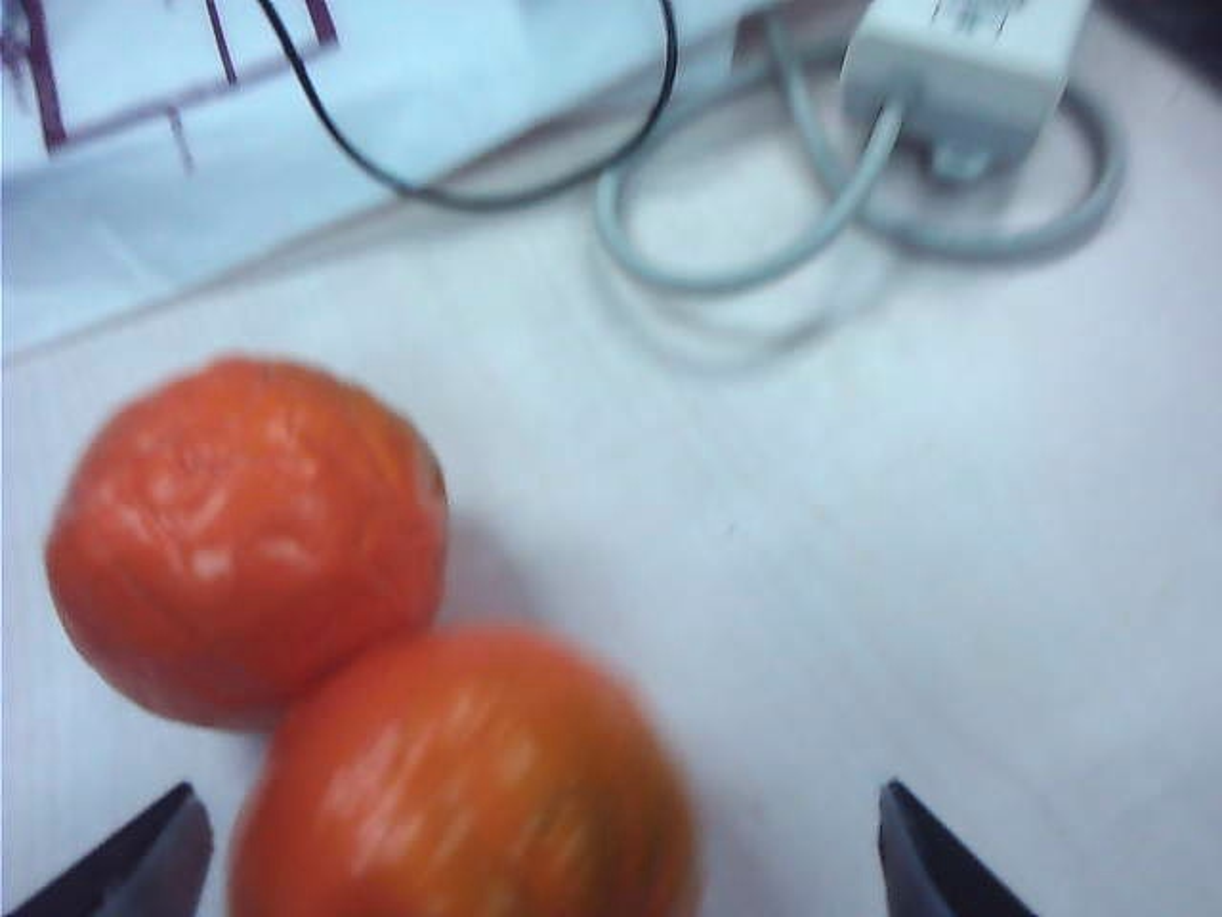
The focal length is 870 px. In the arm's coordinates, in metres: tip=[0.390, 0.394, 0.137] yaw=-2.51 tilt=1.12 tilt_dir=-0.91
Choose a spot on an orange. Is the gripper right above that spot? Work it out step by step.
Orange: at (249, 533)
Spot straight below the gripper: (572, 842)
Error right in the image ~ -0.058 m
Error up in the image ~ 0.048 m
Image right, in the arm's axes = (cos(yaw), sin(yaw)) = (cos(-2.51), sin(-2.51)) = (-0.807, -0.590)
Image up, in the arm's axes = (-sin(yaw), cos(yaw)) = (0.590, -0.807)
Move = error right * image right + error up * image up = -0.058 * (-0.807, -0.590) + 0.048 * (0.590, -0.807) = (0.075, -0.005) m
Goal = tip + move = (0.390, 0.394) + (0.075, -0.005) = (0.465, 0.389) m
Distance to move = sqrt(0.075**2 + (-0.005)**2) = 0.075 m
Lined up (within 0.02 m)? 0.075 >= 0.02, so no
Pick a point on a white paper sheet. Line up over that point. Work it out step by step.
White paper sheet: at (193, 161)
Spot straight below the gripper: (572, 842)
Error right in the image ~ -0.127 m
Error up in the image ~ 0.193 m
Image right, in the arm's axes = (cos(yaw), sin(yaw)) = (cos(-2.51), sin(-2.51)) = (-0.807, -0.590)
Image up, in the arm's axes = (-sin(yaw), cos(yaw)) = (0.590, -0.807)
Move = error right * image right + error up * image up = -0.127 * (-0.807, -0.590) + 0.193 * (0.590, -0.807) = (0.216, -0.081) m
Goal = tip + move = (0.390, 0.394) + (0.216, -0.081) = (0.606, 0.313) m
Distance to move = sqrt(0.216**2 + (-0.081)**2) = 0.231 m
Already lined up (within 0.02 m)? 0.231 >= 0.02, so no
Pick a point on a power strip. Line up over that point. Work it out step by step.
Power strip: at (978, 67)
Spot straight below the gripper: (572, 842)
Error right in the image ~ 0.096 m
Error up in the image ~ 0.191 m
Image right, in the arm's axes = (cos(yaw), sin(yaw)) = (cos(-2.51), sin(-2.51)) = (-0.807, -0.590)
Image up, in the arm's axes = (-sin(yaw), cos(yaw)) = (0.590, -0.807)
Move = error right * image right + error up * image up = 0.096 * (-0.807, -0.590) + 0.191 * (0.590, -0.807) = (0.035, -0.211) m
Goal = tip + move = (0.390, 0.394) + (0.035, -0.211) = (0.425, 0.183) m
Distance to move = sqrt(0.035**2 + (-0.211)**2) = 0.214 m
Already lined up (within 0.02 m)? 0.214 >= 0.02, so no
